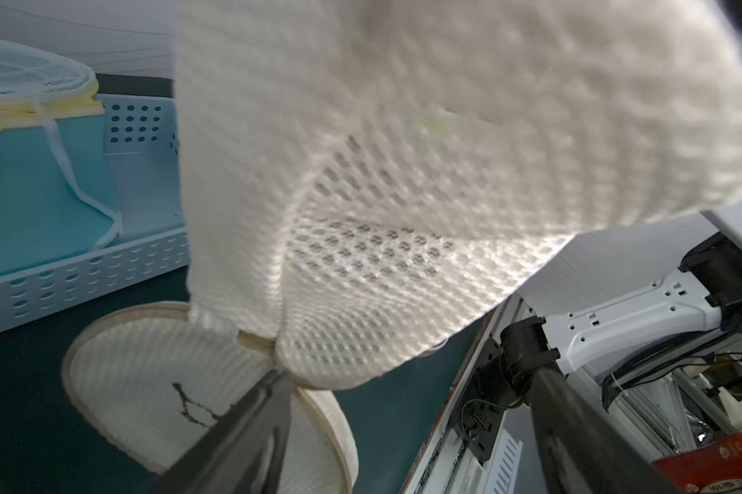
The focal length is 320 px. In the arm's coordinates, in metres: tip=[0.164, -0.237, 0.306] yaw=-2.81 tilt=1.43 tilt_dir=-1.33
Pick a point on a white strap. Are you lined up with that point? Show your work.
White strap: pixel (49, 123)
Going straight down, the gripper lands at: (411, 389)
Gap right in the image ≈ -0.283 m
Gap up in the image ≈ 0.247 m
Image right, in the arm's axes = (cos(yaw), sin(yaw)) = (cos(-2.81), sin(-2.81)) = (-0.946, -0.326)
Image up, in the arm's axes = (-sin(yaw), cos(yaw)) = (0.326, -0.946)
Move = gap right × image right + gap up × image up = -0.283 × (-0.946, -0.326) + 0.247 × (0.326, -0.946) = (0.348, -0.141) m
Goal = tip + move = (0.164, -0.237) + (0.348, -0.141) = (0.512, -0.378) m
Length of the move = √(0.348² + (-0.141)²) = 0.375 m
Lined up (within 0.02 m)? 0.375 ≥ 0.02, so no
